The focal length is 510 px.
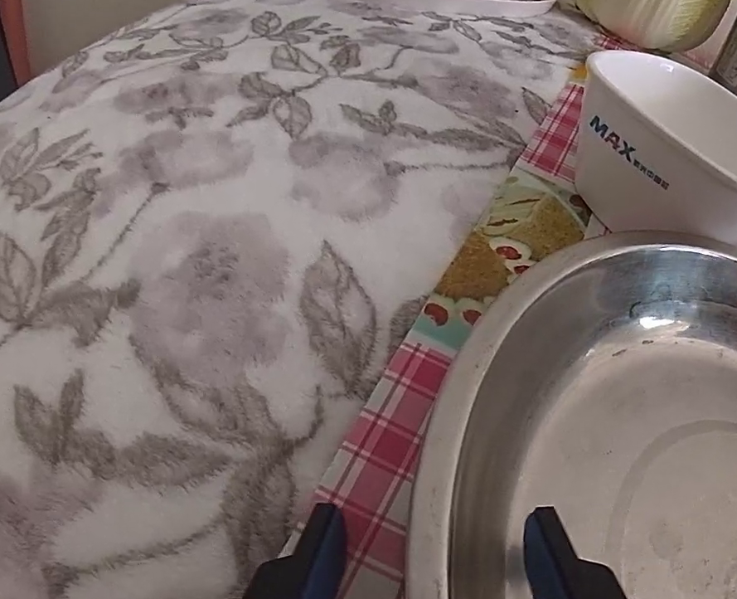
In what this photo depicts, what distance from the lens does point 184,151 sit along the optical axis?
22.2cm

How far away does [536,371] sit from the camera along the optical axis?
13.9 centimetres

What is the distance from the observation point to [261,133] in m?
0.232

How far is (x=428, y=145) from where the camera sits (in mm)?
234

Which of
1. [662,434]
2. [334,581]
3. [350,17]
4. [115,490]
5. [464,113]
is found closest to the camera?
[334,581]

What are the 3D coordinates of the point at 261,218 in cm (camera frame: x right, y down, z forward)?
(-4.2, -3.2, 19.4)

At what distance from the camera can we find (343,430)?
14.0 cm

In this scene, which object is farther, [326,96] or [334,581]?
[326,96]

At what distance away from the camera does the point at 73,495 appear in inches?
4.77

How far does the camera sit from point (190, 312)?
0.538 ft

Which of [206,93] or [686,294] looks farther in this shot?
[206,93]

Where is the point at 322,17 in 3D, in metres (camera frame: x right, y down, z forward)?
(-0.040, -0.216, 0.346)

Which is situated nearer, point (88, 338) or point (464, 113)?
point (88, 338)

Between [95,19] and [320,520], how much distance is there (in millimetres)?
1167

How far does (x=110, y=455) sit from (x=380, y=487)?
80 millimetres

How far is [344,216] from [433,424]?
110mm

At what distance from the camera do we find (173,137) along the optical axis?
23.1 cm

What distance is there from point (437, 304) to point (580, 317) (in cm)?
4.8

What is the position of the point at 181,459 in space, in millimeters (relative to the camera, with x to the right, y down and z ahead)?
(-54, 43, 131)

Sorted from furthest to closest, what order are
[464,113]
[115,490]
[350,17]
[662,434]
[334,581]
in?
[350,17], [464,113], [662,434], [115,490], [334,581]

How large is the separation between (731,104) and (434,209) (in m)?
0.171

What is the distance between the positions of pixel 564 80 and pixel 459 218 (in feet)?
0.616

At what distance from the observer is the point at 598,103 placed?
0.176m
